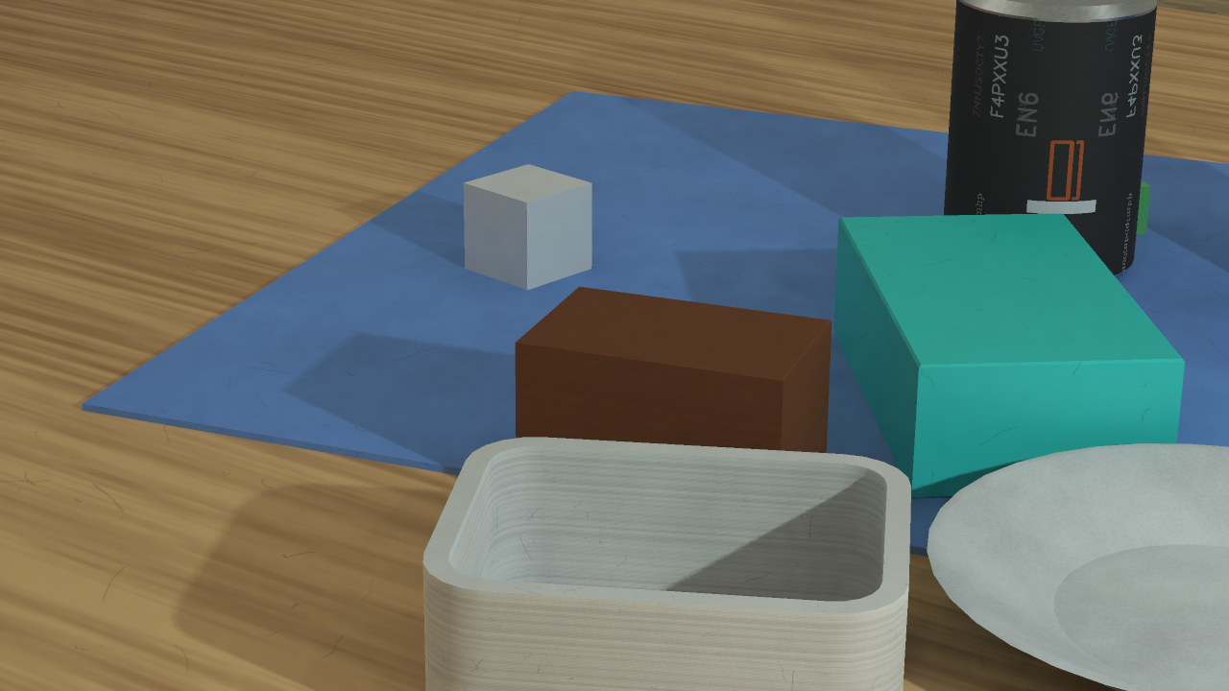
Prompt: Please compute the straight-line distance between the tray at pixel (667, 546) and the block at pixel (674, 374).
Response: 56 mm.

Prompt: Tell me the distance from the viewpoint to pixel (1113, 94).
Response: 879 mm.

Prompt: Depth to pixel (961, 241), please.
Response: 824 mm.

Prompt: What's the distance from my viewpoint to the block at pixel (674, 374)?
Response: 696 mm.

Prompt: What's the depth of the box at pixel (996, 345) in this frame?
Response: 732 mm.

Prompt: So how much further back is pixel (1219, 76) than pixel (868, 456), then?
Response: 454 mm.

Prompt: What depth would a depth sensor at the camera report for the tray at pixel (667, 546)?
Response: 665 mm.

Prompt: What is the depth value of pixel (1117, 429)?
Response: 729 mm.

